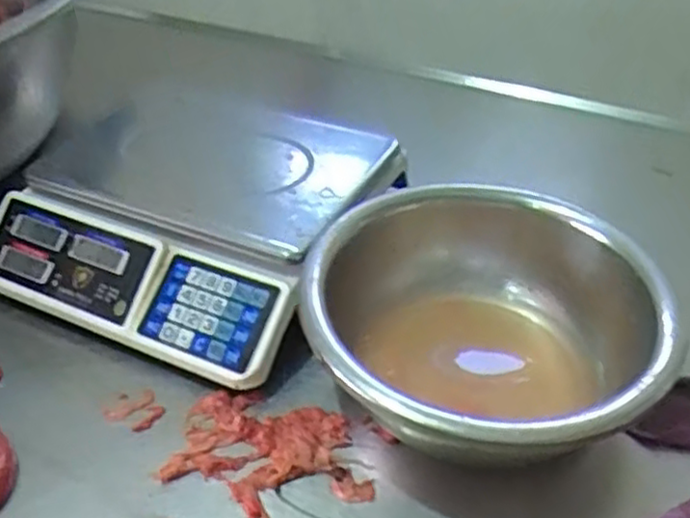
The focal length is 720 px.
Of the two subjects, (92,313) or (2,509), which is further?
(92,313)

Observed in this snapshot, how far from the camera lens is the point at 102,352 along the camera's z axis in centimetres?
64.8

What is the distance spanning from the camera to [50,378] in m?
0.64

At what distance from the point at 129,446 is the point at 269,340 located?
5.45 inches

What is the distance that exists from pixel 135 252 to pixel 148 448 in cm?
17.6

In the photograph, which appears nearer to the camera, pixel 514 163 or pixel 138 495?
pixel 138 495

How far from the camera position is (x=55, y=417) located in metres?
0.60

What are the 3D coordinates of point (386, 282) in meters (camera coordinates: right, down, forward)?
(0.038, 0.021, 0.650)

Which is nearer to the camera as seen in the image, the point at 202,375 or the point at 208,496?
the point at 208,496

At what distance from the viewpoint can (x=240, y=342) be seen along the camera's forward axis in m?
0.60

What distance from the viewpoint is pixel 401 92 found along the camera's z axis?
3.438ft

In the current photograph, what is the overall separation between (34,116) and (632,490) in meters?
0.79

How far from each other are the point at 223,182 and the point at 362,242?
0.47 meters

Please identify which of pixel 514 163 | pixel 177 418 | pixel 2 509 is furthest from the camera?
pixel 514 163

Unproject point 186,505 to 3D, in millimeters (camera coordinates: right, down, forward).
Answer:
(-117, 182, 534)

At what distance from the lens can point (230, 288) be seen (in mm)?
624

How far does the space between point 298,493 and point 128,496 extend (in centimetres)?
12.6

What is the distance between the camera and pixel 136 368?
24.86 inches

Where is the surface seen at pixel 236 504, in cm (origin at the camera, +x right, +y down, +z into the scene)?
(-8.0, 18.1, 53.5)

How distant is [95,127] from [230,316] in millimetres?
443

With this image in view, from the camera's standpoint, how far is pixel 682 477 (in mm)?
563

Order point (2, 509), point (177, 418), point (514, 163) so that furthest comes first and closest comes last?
point (514, 163) > point (177, 418) > point (2, 509)

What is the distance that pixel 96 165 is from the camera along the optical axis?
3.451 ft
